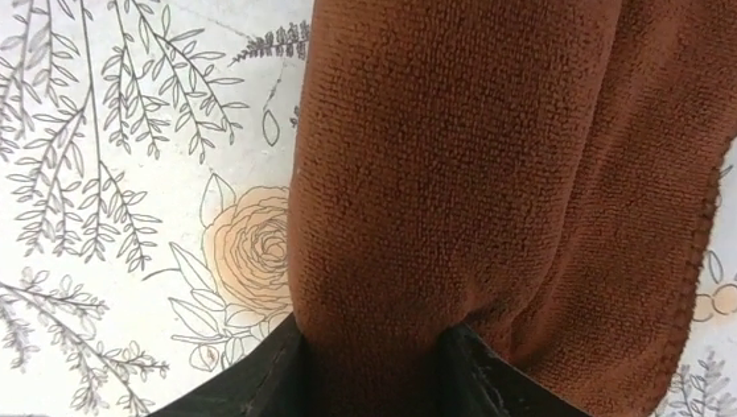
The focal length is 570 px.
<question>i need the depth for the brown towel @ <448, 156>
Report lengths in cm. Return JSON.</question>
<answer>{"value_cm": 11.1}</answer>
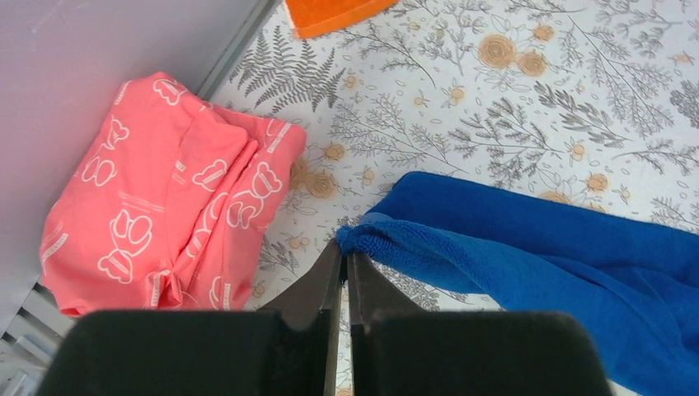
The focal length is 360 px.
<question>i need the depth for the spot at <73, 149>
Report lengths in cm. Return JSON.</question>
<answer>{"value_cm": 33.7}</answer>
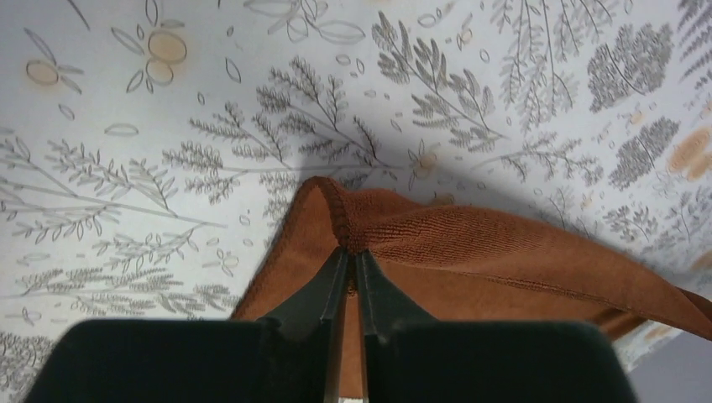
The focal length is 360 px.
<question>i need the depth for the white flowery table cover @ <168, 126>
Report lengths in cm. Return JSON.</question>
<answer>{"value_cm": 15.0}</answer>
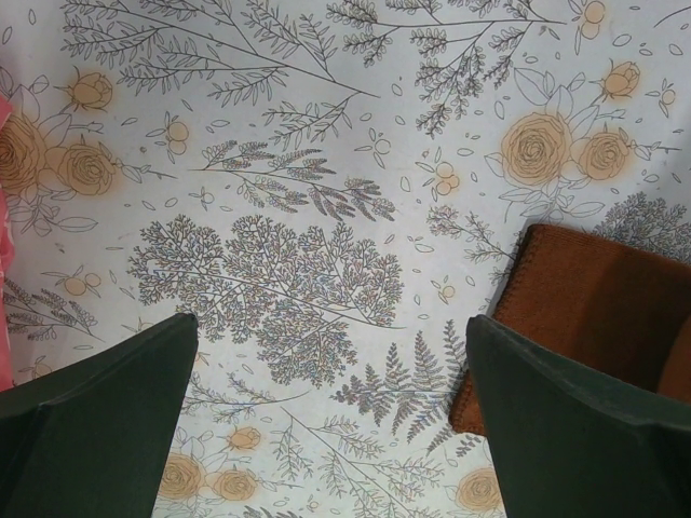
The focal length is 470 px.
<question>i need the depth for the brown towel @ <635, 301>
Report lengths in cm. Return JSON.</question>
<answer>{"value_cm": 28.2}</answer>
